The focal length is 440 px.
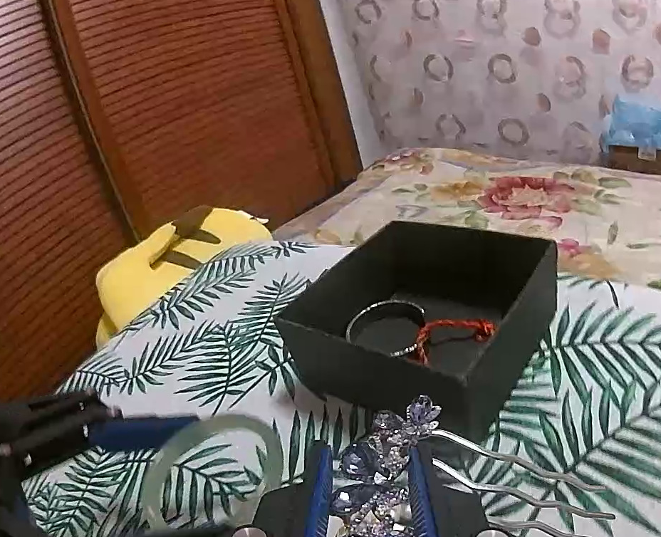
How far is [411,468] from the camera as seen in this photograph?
0.334 ft

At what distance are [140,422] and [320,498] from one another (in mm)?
139

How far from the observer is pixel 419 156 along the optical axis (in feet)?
4.75

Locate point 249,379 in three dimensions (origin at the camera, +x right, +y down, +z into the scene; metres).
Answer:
(-0.059, 0.079, 0.306)

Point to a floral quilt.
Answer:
[551,203]

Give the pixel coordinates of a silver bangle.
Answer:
[382,313]

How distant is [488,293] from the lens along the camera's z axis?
0.29m

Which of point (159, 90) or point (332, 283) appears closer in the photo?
point (332, 283)

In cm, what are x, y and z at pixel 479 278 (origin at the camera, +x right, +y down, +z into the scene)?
(10.2, 0.5, 29.2)

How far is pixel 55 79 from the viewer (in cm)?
77.6

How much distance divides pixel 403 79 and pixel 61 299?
74.80 inches

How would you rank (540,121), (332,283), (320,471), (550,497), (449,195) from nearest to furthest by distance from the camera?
(320,471) → (550,497) → (332,283) → (449,195) → (540,121)

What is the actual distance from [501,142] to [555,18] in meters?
0.70

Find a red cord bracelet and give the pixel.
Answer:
(459, 331)

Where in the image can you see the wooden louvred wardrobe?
(17, 117)

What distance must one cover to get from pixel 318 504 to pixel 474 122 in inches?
87.16

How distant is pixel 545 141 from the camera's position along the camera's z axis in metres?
1.86

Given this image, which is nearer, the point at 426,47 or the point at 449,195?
the point at 449,195

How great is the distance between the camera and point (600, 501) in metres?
0.15

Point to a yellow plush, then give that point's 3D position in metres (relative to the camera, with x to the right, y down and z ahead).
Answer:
(167, 267), at (-0.293, -0.010, 0.753)

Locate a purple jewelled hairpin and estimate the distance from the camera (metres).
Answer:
[373, 488], 0.107 metres

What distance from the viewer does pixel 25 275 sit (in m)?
0.78

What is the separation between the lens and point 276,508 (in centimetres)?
8.6
